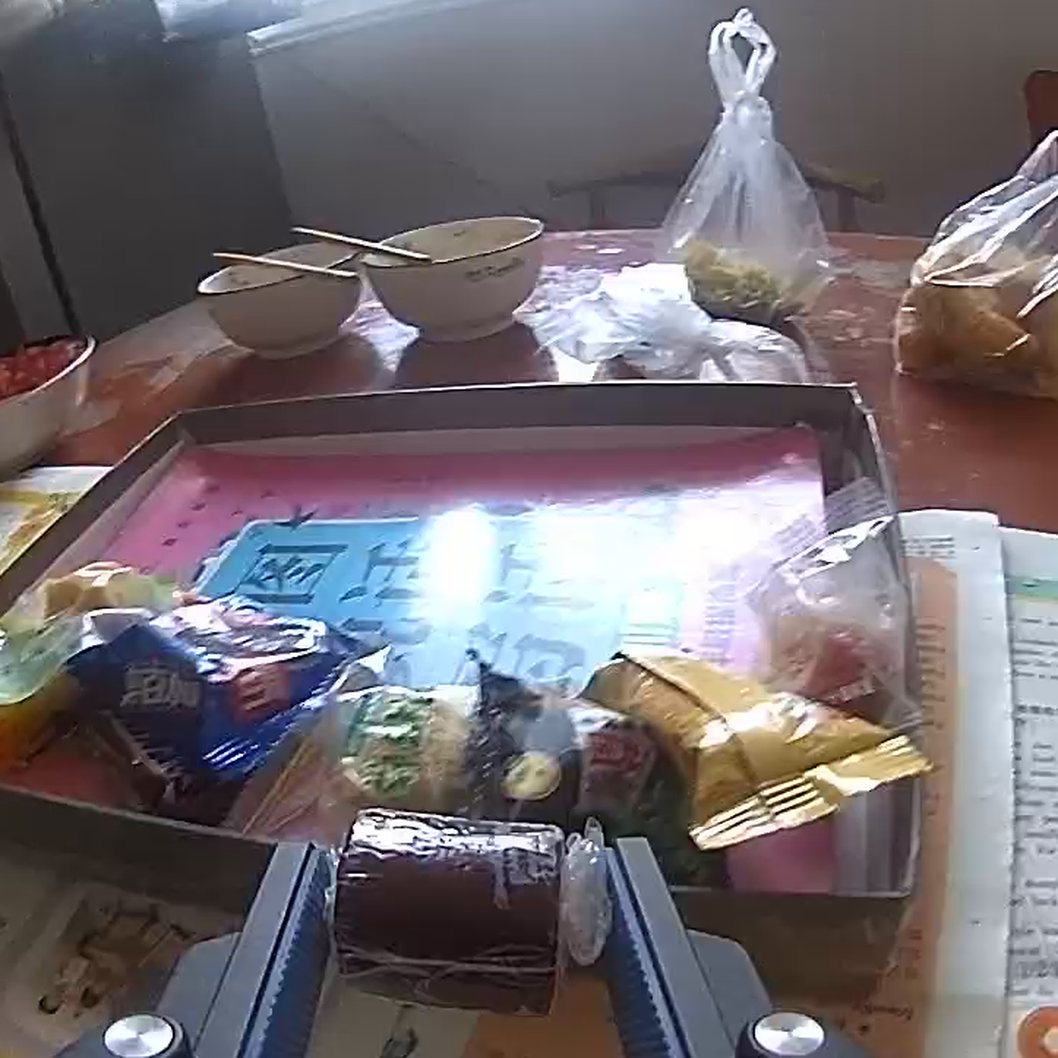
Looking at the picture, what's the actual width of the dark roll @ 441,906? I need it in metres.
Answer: roughly 0.03 metres
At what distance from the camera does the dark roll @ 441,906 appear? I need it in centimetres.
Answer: roughly 11 centimetres
